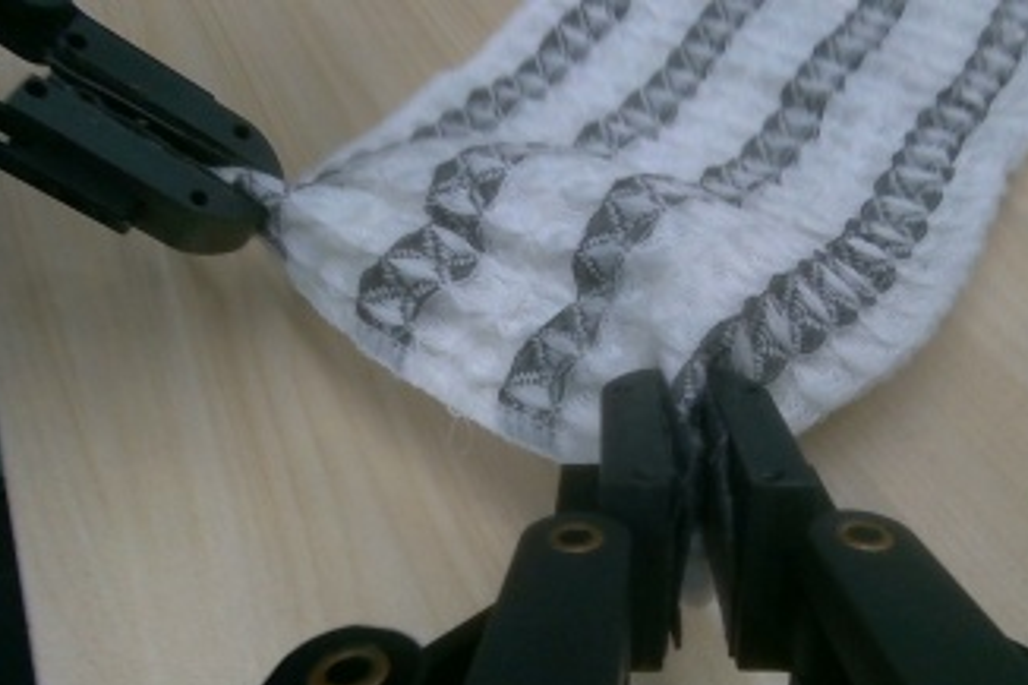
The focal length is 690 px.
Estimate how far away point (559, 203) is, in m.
0.129
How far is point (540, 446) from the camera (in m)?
0.106
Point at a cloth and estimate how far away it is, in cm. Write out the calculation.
Location: (685, 190)
Edge pixels: (269, 230), (985, 230)
Size in the image = 985 - 269 = 716 px
True size: about 15.0 cm
Depth = focal length * true size / size in the image = 690 * 15.0 / 716 = 14.5 cm
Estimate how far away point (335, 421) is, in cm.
14.4
